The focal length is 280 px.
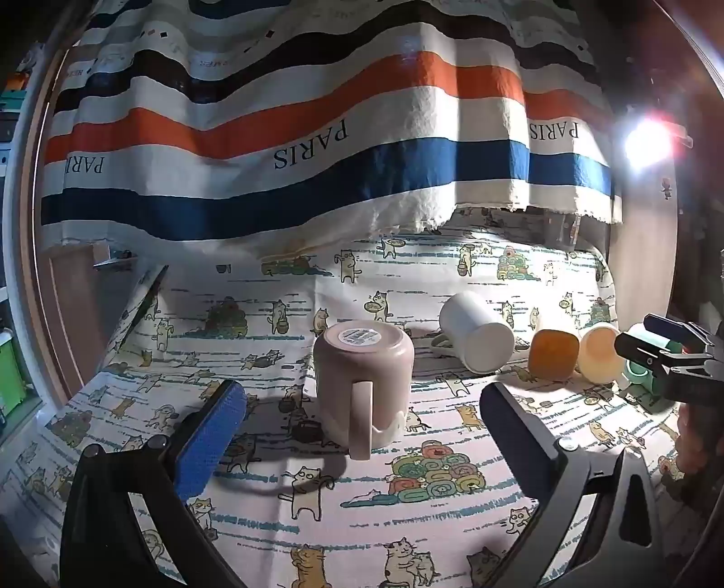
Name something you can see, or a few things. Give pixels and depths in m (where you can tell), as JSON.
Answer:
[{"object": "white cup", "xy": [475, 332], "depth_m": 0.305}, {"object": "bright lamp", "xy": [647, 142]}, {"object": "pink mug", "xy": [362, 385], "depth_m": 0.187}]

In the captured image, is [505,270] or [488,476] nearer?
[488,476]

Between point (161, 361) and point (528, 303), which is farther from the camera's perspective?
point (528, 303)

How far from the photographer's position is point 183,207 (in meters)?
0.313

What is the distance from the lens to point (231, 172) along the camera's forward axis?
0.349 m

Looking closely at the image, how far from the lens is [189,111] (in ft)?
1.027

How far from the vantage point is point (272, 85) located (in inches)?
12.20

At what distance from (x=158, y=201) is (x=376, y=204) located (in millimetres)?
302

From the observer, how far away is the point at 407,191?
0.309 meters

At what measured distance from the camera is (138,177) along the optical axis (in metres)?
0.274

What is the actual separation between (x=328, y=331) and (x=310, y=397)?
3.90 inches

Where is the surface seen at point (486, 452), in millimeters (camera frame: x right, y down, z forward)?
(109, 131, 199)

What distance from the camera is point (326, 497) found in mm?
164

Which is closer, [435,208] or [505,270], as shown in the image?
[435,208]

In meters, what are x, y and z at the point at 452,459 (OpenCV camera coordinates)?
(0.077, 0.132, 0.198)

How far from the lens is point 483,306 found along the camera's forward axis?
0.346 m

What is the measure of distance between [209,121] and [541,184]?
2.030 feet

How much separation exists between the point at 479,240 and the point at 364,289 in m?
0.233
